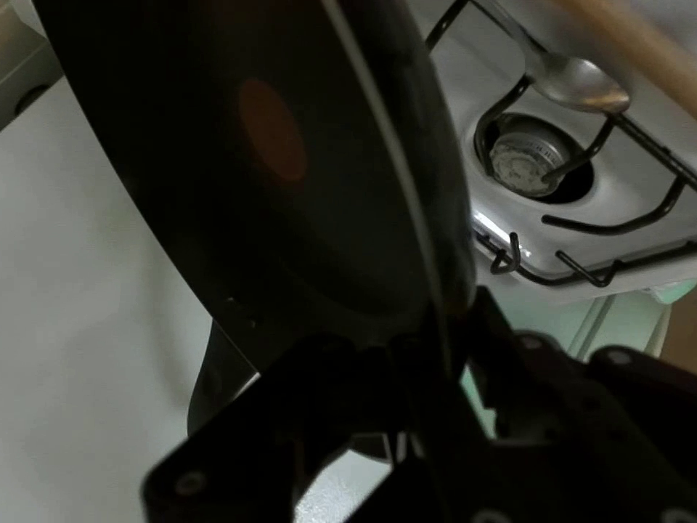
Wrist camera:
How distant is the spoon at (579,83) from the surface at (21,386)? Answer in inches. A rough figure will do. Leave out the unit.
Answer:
20
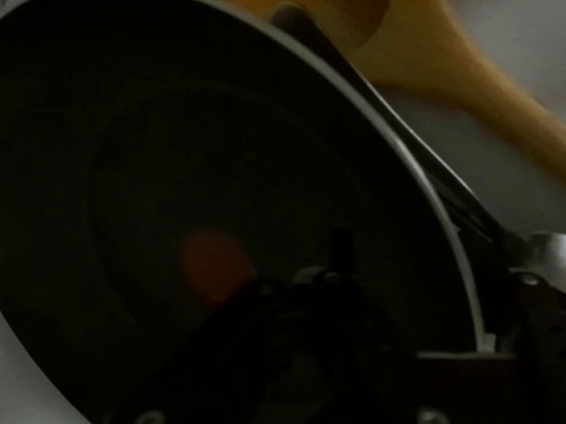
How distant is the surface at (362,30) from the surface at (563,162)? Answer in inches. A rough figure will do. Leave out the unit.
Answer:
4
